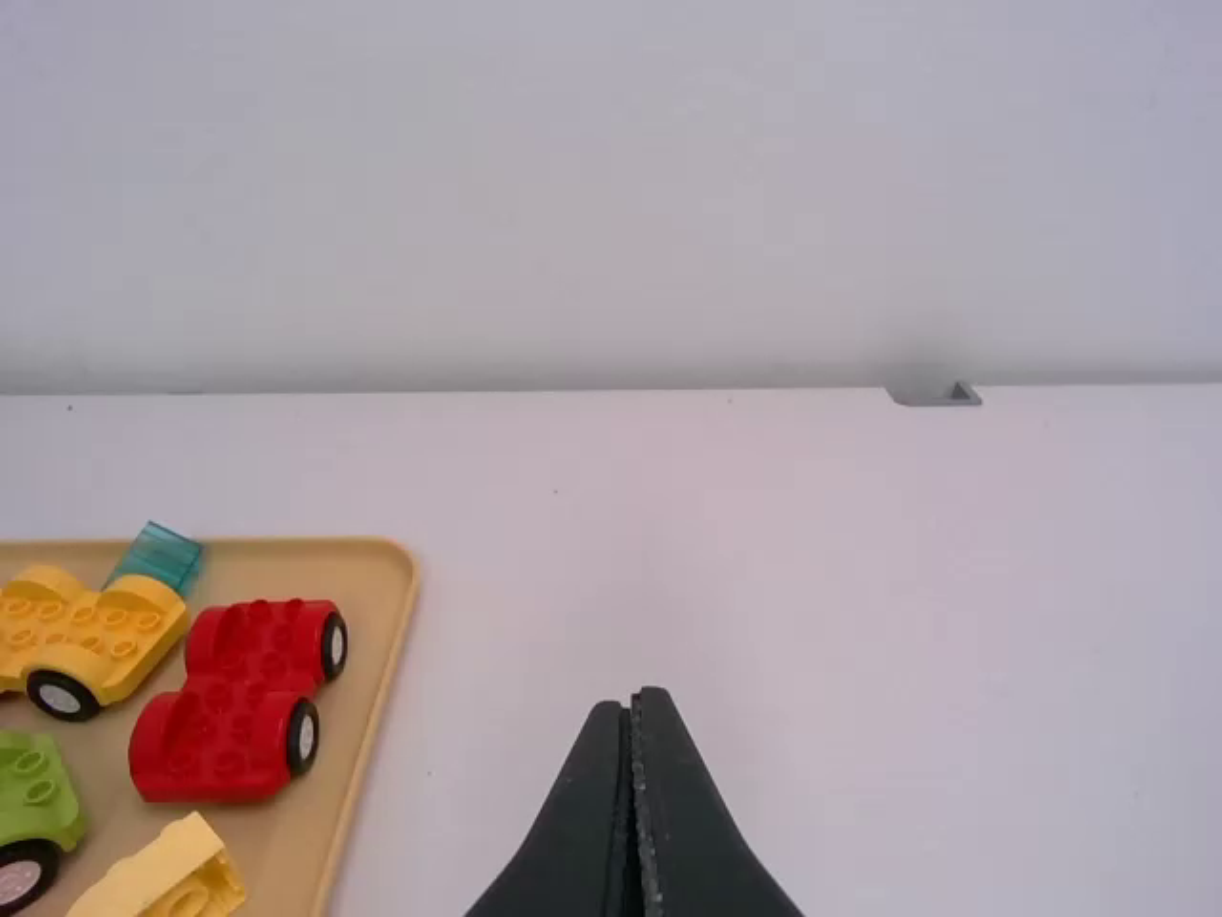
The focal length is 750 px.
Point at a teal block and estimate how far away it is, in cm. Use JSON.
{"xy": [163, 554], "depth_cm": 37.2}
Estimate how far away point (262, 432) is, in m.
0.510
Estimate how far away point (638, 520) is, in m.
0.432
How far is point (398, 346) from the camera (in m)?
0.572
